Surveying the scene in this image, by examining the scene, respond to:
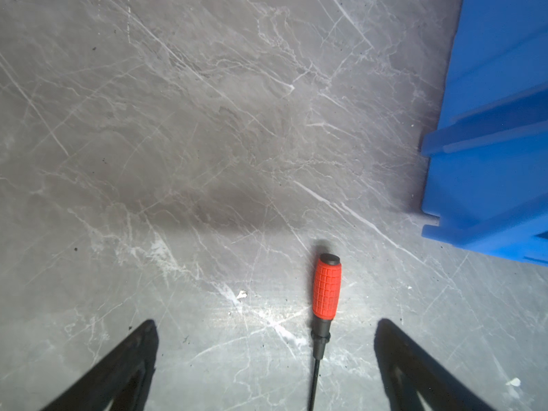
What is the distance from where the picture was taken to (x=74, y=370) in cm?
17.0

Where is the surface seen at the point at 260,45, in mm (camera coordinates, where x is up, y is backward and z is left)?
(112, -171, 10)

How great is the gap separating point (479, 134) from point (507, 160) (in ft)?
0.063

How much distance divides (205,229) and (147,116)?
0.088 m

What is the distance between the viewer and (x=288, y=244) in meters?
0.181

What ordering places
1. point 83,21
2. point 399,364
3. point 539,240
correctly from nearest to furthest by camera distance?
point 399,364
point 539,240
point 83,21

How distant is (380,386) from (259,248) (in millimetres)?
150

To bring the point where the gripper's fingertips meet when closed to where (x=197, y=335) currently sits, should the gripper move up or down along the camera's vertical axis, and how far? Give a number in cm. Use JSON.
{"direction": "down", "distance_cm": 4.4}

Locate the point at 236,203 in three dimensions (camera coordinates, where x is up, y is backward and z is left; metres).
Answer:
(0.001, -0.175, 0.029)

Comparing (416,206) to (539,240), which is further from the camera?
(416,206)

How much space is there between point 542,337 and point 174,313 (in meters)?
0.315

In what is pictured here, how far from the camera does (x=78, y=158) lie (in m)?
0.163

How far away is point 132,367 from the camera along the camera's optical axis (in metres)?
0.076

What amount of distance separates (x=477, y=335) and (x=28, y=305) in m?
0.356

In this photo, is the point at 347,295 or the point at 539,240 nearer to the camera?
the point at 539,240

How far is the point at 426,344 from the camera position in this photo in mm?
197

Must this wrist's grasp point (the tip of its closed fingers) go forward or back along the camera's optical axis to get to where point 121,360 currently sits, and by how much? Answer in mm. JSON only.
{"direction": "back", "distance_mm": 24}

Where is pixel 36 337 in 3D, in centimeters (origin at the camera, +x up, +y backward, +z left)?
(-9.1, -16.6, 17.3)

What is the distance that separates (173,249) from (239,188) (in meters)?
0.066

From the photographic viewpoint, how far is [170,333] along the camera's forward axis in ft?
0.576

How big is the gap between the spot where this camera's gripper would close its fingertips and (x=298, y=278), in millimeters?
91

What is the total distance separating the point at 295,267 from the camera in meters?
0.182

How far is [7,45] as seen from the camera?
0.510 ft

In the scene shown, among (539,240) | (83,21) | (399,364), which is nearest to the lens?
(399,364)

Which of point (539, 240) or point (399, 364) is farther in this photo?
point (539, 240)

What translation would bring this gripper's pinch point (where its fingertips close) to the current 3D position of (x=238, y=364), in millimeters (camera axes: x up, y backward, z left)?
(-67, -87, 26)

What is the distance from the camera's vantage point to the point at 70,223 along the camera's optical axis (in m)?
0.165
